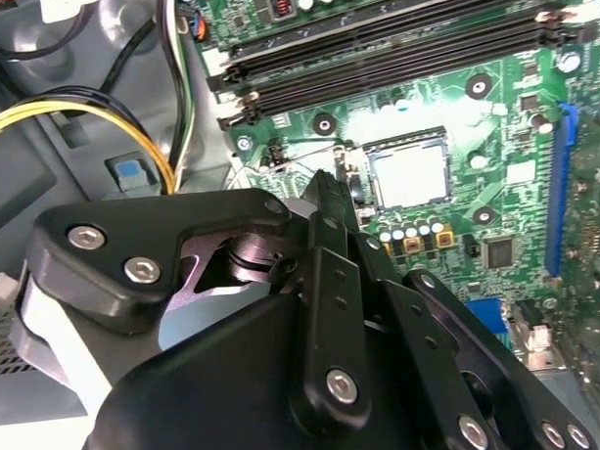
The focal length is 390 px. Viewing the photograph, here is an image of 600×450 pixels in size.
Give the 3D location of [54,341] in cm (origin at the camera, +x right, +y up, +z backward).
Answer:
(-4.6, -2.2, -7.2)

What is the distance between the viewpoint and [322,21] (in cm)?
16.6

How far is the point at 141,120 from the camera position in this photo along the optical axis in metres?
0.214

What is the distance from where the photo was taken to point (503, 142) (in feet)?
0.647

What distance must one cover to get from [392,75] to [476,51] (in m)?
0.038

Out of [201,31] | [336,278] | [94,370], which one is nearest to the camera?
[94,370]

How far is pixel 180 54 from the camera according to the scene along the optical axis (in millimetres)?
180

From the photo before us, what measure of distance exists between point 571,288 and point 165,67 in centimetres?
24.9

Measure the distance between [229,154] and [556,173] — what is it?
0.175 metres

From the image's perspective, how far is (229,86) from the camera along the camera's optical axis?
175 millimetres

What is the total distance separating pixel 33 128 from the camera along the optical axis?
21.8cm

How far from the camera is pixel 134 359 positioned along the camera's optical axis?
0.068m

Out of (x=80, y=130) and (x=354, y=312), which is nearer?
(x=354, y=312)

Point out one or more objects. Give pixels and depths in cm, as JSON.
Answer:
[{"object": "cpu", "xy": [410, 174], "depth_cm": 20.4}]

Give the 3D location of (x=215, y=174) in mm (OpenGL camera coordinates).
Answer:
(-49, 29, -224)

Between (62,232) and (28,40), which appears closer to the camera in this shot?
(62,232)

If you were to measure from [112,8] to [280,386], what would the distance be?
0.648ft

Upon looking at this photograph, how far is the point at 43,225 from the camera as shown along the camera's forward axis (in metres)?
0.071
